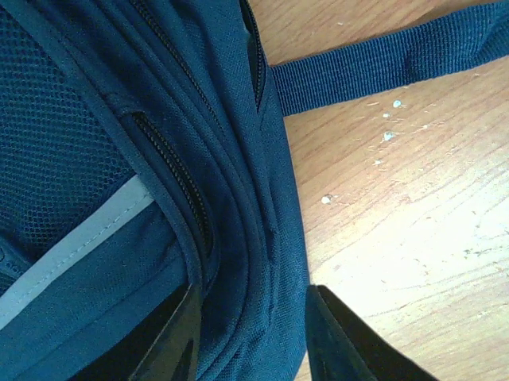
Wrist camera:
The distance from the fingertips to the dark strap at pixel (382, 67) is 11.7 cm.
